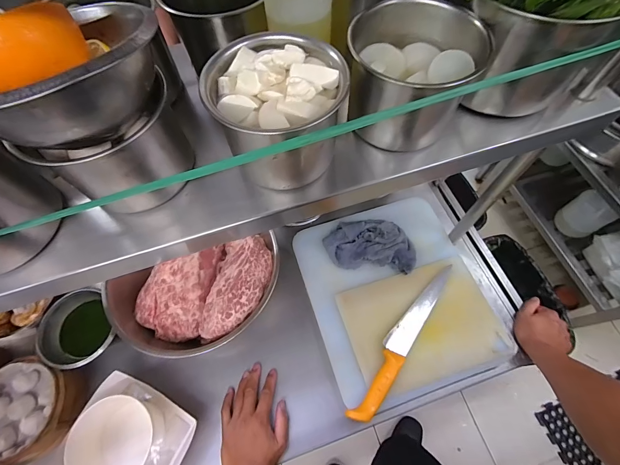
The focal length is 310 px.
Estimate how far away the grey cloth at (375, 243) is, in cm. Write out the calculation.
Edge pixels: (322, 240), (415, 248)
True size parallel to the image plane ≈ 20.3 cm
Apparent size = √((415 − 322)² + (248 − 240)²) = 93 px
Distance from the camera = focal length × true size / apparent size = 310 × 20.3 / 93 = 67.7 cm
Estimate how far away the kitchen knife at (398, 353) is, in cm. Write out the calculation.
Edge pixels: (446, 266), (362, 422)
True size parallel to the image plane ≈ 34.3 cm
Apparent size = √((446 − 362)² + (422 − 266)²) = 177 px
Distance from the camera = focal length × true size / apparent size = 310 × 34.3 / 177 = 60.1 cm
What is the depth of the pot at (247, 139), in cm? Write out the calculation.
Edge pixels: (275, 32), (275, 191)
True size parallel to the image plane ≈ 15.1 cm
Apparent size = 191 − 32 = 159 px
Distance from the camera = focal length × true size / apparent size = 310 × 15.1 / 159 = 29.4 cm
